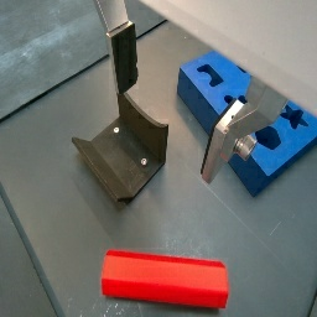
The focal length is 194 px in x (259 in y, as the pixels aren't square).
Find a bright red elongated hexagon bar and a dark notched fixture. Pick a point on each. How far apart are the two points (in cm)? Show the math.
Bright red elongated hexagon bar: at (165, 276), depth ≈ 22.9 cm
Dark notched fixture: at (121, 154), depth ≈ 34.4 cm
Offset across the image ≈ 13.2 cm
Depth offset = 34.4 - 22.9 = 11.5 cm
Straight-line distance = √(offset across the image² + depth offset²) = √(13.2² + 11.5²) = 17.5 cm
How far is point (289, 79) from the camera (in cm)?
6.2
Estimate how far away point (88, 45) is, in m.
0.456
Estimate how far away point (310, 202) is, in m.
0.319
